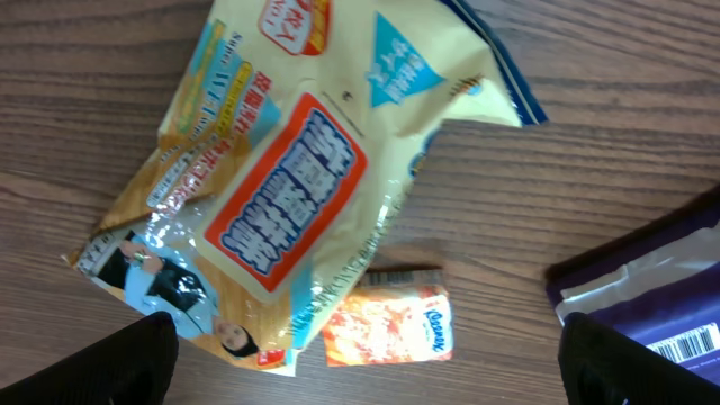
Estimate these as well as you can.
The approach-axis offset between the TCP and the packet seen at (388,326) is 7.9 cm.
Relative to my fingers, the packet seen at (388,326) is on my right.
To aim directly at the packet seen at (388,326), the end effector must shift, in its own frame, down.
